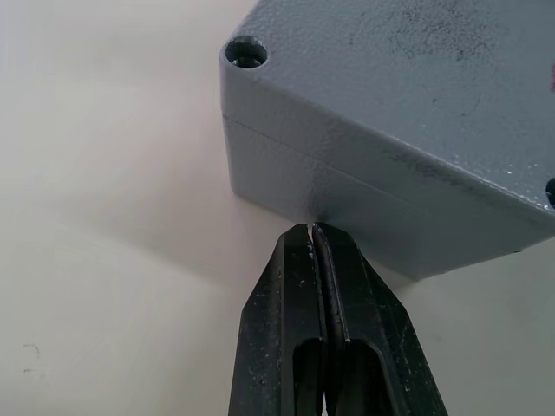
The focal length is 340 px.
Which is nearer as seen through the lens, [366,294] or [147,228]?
[366,294]

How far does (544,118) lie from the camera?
67 millimetres

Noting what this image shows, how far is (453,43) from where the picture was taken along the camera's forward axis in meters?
0.07

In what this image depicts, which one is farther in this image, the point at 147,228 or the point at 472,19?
the point at 147,228

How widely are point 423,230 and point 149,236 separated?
0.08 m

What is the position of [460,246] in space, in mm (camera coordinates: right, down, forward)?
(41, 9, 76)

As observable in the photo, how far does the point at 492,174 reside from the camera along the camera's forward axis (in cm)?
5.9

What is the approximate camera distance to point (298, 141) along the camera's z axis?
6.8 cm

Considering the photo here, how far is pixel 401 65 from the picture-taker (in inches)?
2.54

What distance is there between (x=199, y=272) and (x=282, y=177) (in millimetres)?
41

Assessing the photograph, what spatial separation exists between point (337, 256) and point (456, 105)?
0.121ft

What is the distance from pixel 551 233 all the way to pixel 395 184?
0.095 ft

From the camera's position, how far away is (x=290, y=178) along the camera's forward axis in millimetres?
82

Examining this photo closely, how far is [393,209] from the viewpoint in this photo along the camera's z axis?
7.4 cm

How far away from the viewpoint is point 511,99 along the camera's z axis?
67mm

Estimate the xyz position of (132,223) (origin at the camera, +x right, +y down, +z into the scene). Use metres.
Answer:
(-0.045, 0.005, 0.105)

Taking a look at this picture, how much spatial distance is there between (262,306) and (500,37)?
74mm

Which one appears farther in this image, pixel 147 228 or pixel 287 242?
pixel 147 228

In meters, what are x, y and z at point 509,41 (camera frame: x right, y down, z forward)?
(0.049, -0.035, 0.071)

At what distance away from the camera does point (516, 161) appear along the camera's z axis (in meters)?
0.06
